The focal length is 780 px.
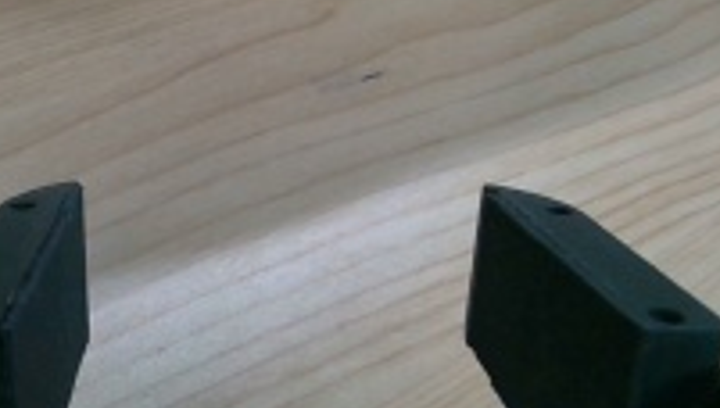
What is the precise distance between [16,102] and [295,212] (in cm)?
6.3

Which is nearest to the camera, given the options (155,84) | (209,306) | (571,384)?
(571,384)

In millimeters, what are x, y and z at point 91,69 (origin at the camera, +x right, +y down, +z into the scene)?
(-59, -30, 163)

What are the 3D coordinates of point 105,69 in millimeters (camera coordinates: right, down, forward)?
(-56, -30, 164)

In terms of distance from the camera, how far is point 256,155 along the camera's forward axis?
0.542ft

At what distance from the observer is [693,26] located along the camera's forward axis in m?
0.236

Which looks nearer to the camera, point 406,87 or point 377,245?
point 377,245

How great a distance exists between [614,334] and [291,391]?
75mm

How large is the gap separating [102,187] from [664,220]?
126 mm

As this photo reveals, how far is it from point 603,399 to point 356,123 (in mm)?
109

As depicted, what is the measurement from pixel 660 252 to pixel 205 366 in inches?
4.18

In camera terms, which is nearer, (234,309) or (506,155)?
(234,309)

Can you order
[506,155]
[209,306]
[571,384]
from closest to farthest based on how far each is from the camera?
1. [571,384]
2. [209,306]
3. [506,155]

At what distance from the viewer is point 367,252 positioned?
16.2 cm

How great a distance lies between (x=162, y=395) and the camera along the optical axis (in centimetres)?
13.2

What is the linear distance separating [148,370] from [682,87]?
15.8 cm

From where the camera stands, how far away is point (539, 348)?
0.296 ft

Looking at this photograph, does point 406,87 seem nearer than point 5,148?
No

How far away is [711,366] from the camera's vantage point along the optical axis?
0.076 m

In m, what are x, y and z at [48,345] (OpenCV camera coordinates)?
(-0.033, 0.015, 0.078)

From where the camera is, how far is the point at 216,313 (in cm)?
14.4

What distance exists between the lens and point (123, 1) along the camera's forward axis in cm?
17.6

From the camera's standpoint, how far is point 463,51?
203 millimetres
